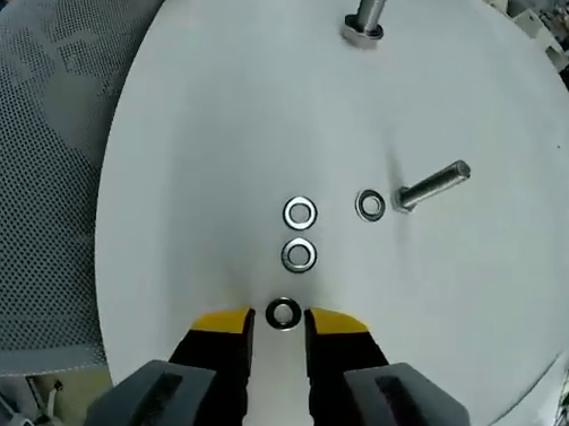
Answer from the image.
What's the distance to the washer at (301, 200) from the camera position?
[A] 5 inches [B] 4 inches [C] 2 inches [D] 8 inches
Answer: A
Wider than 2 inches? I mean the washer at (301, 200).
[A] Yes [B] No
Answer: B
